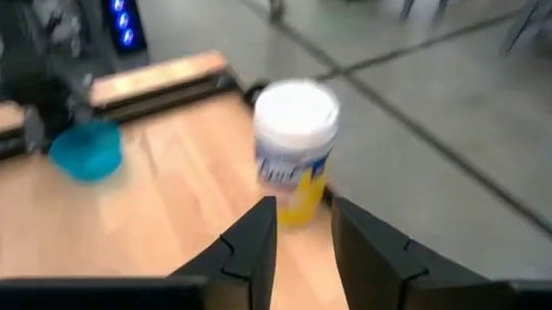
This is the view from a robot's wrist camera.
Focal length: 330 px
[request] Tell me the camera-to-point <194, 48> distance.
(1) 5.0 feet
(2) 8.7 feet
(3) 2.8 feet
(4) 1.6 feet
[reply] 2
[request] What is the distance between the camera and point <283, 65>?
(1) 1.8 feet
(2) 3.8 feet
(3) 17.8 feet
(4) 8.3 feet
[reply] 4
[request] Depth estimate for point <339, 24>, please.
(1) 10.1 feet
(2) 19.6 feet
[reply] 1
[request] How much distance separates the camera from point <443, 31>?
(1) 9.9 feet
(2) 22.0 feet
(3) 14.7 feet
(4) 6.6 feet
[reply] 1
